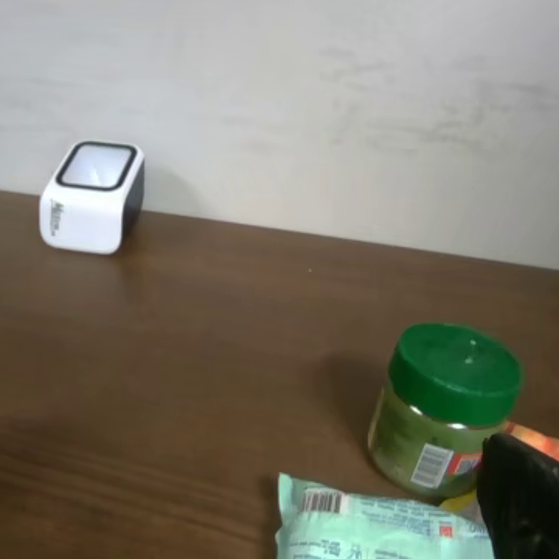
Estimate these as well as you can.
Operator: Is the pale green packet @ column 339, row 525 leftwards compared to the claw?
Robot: no
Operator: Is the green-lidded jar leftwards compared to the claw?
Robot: no
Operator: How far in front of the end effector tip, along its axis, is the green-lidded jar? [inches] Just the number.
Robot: 5.4
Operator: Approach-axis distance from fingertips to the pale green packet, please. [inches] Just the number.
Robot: 3.6
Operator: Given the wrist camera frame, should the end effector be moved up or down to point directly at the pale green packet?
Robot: down
